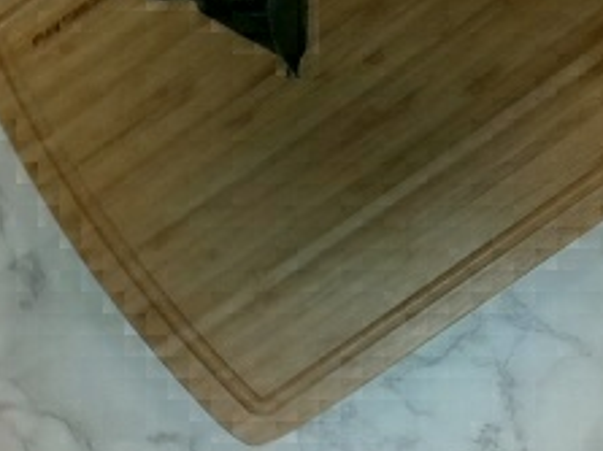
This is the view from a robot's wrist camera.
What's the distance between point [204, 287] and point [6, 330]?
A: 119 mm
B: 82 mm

A

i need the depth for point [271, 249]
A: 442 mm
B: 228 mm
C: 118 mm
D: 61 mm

A

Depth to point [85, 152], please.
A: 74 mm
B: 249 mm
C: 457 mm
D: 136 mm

C

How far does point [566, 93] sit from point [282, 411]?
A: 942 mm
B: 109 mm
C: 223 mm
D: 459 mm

C

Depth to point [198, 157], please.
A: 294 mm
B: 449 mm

B

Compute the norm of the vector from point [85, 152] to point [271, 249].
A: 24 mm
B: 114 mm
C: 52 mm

B

